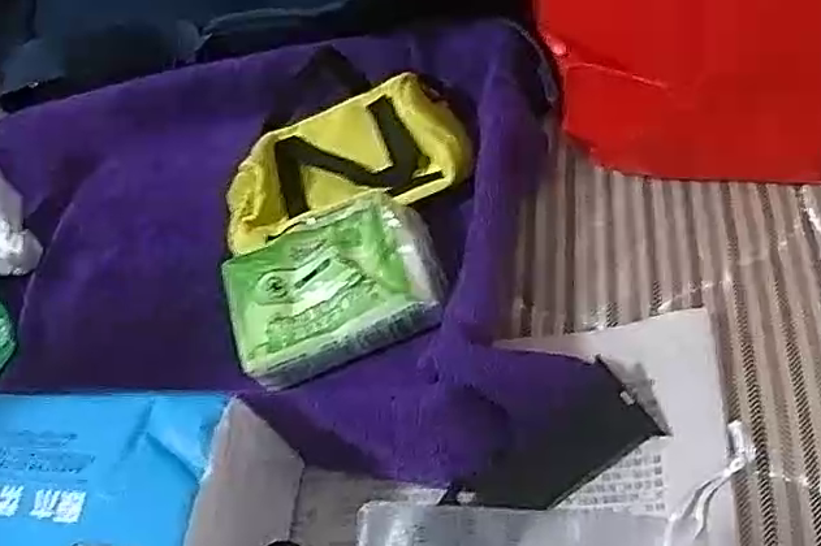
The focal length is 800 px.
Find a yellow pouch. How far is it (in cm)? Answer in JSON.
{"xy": [397, 138], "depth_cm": 32.7}
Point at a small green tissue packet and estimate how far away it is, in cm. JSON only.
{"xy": [346, 285], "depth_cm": 28.1}
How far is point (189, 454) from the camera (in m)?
0.219
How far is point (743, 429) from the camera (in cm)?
25.1
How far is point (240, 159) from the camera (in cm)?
37.4
